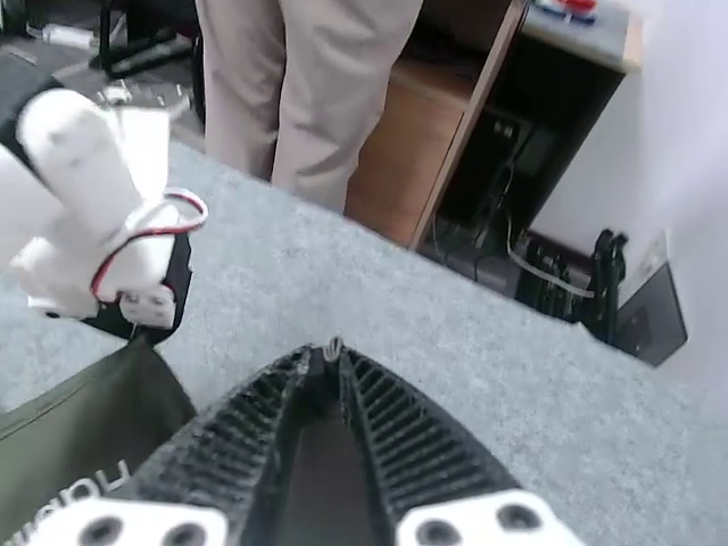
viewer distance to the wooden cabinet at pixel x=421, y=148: 108 cm
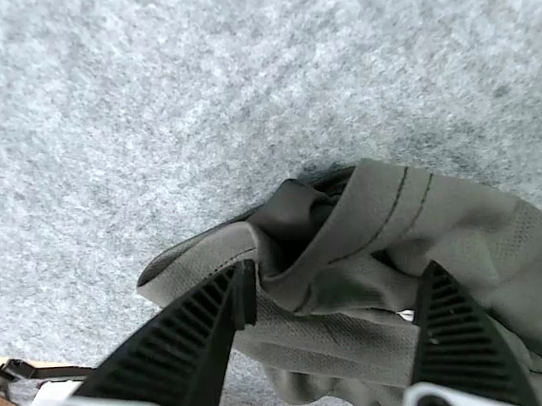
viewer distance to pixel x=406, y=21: 12 cm
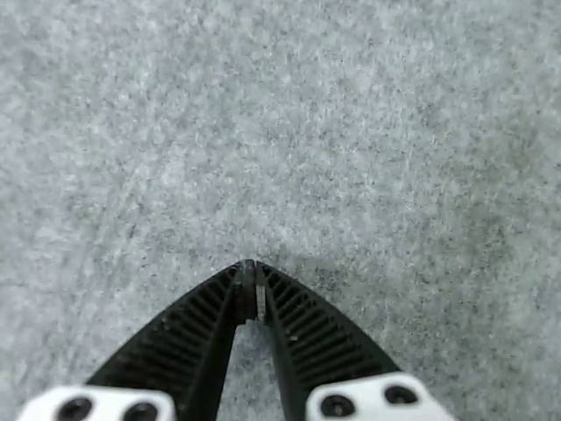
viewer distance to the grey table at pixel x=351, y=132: 14 cm
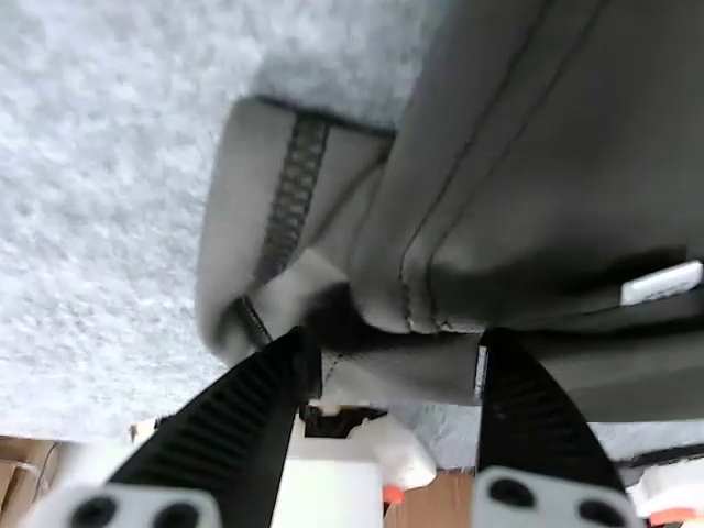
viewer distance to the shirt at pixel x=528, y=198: 11 cm
